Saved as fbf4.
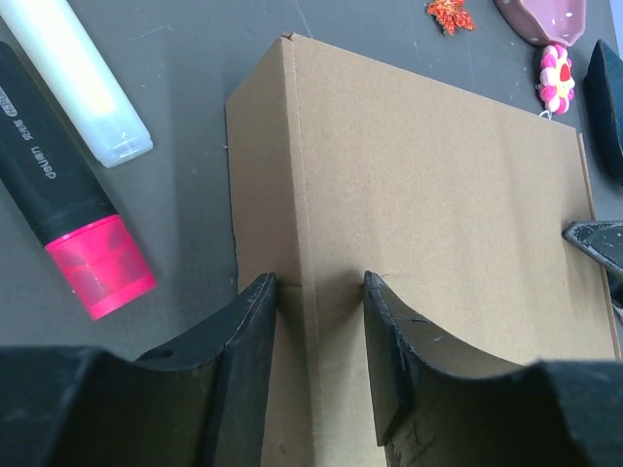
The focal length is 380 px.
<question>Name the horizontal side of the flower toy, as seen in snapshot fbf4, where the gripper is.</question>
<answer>left</answer>
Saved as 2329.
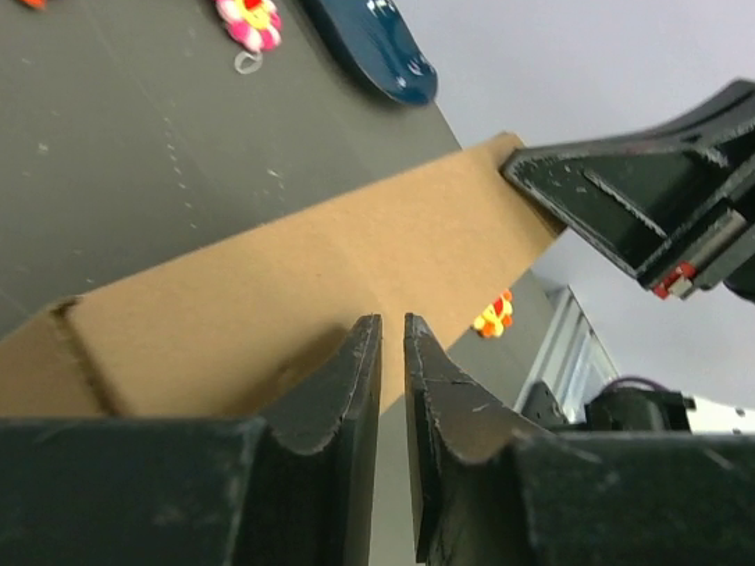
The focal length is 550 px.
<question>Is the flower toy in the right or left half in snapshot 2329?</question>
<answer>right</answer>
